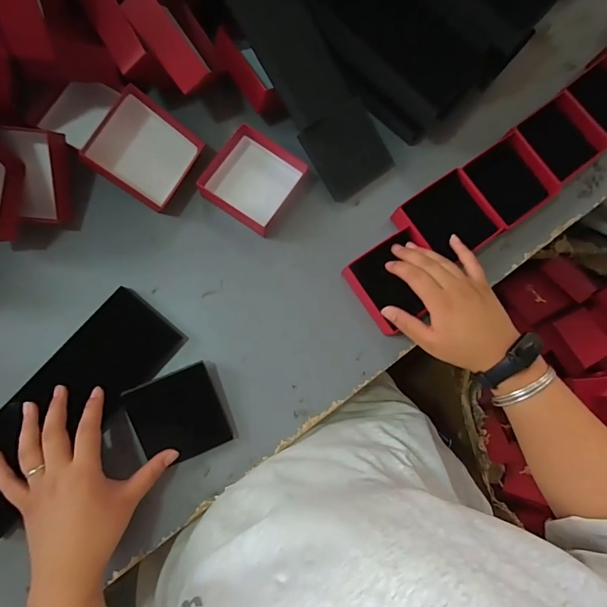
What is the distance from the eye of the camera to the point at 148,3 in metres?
0.351

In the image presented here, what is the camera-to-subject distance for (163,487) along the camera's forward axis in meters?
0.389

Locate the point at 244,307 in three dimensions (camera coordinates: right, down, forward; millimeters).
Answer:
(-65, 4, 426)

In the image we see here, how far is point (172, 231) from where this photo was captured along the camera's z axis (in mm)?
430

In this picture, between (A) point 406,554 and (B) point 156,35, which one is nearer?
(A) point 406,554

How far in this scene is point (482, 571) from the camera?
21.1 centimetres

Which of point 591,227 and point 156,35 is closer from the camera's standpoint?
point 156,35

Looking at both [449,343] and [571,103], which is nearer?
[449,343]

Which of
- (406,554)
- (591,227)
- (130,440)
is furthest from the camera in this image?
(591,227)

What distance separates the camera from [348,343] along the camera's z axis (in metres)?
0.427

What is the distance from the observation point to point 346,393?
0.418 m

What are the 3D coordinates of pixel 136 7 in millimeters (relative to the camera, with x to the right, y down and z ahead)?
(-154, -273, 354)

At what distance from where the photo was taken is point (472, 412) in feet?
1.882

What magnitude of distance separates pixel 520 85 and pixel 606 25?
166mm

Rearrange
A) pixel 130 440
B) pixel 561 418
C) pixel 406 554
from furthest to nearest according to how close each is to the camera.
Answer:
pixel 130 440 > pixel 561 418 > pixel 406 554

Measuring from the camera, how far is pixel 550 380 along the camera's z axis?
0.354m

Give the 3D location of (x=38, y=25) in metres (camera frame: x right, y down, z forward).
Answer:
(-0.229, -0.241, 0.333)

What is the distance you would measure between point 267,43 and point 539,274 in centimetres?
60.9

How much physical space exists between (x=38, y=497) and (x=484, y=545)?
0.348 metres

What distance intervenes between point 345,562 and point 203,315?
27.0 centimetres

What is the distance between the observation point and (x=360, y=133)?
446mm

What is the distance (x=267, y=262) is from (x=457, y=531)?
0.303 metres

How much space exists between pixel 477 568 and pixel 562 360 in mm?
555
